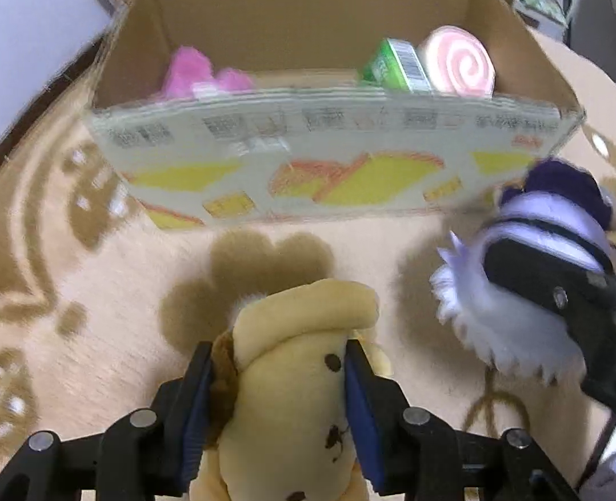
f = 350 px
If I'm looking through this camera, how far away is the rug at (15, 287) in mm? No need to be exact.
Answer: 198 mm
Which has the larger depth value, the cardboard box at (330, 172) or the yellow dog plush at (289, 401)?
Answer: the cardboard box
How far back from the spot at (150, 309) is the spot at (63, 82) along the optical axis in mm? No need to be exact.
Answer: 656 mm
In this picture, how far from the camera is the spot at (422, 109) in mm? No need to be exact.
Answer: 132 mm
